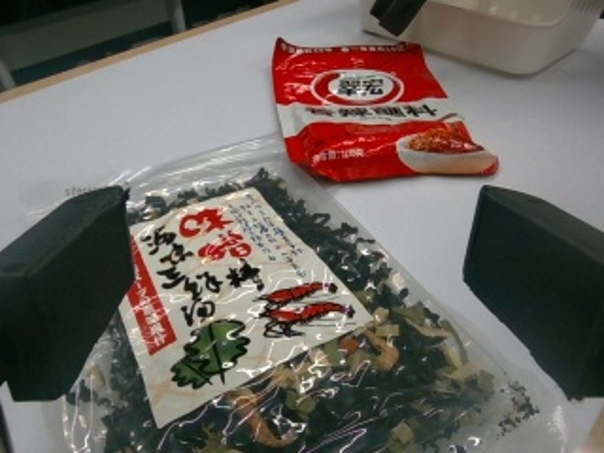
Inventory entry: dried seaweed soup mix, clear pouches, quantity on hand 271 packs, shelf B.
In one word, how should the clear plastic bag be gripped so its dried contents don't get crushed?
Gently
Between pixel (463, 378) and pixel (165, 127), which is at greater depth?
Pixel (165, 127) sits farther back.
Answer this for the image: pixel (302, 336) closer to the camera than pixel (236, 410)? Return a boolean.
false
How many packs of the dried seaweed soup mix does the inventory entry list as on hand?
The entry lists 271 packs on hand.
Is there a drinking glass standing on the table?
No, there is no drinking glass on the table.
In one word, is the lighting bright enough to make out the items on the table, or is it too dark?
Bright
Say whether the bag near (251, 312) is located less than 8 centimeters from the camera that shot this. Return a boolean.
false
